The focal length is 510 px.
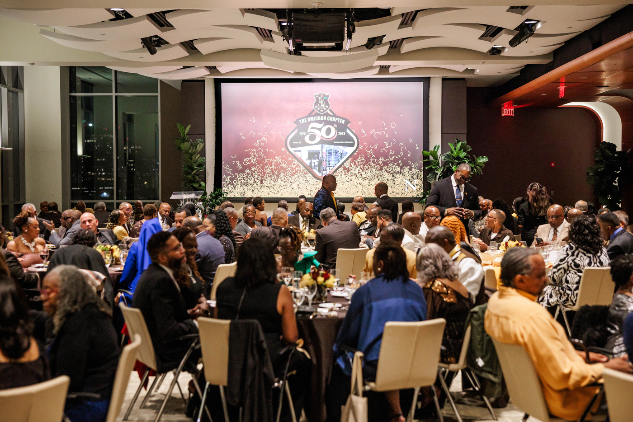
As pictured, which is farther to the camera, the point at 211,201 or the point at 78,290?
the point at 211,201

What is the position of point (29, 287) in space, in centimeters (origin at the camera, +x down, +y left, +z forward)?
(67, 251, 442)

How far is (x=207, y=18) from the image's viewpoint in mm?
7754

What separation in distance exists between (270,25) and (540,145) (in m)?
8.91

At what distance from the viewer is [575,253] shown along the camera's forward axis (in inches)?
179

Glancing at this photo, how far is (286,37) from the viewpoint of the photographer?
8.12 meters

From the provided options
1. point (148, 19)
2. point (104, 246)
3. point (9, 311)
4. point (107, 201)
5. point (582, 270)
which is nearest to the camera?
point (9, 311)

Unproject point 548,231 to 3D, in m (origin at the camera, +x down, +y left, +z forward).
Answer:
(0.28, -3.19, 6.95)

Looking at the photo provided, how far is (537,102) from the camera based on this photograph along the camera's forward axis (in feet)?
40.7

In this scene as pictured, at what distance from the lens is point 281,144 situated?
12086 millimetres

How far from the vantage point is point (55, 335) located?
2.34 meters

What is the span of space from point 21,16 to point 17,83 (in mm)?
6732

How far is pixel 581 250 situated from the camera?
4531 mm

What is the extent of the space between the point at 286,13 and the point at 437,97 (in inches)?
225

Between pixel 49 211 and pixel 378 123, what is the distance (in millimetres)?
7460

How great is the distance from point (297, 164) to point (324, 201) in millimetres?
4631

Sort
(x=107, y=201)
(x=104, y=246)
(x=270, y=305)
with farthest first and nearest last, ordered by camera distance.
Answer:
(x=107, y=201) > (x=104, y=246) > (x=270, y=305)

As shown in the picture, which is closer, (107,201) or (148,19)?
(148,19)

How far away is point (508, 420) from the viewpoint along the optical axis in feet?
11.6

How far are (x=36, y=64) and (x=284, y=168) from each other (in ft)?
18.2

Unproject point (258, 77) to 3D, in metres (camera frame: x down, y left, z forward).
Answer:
(-3.08, 1.33, 11.66)

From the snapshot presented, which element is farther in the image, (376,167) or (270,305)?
(376,167)

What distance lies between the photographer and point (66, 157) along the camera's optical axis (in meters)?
13.7
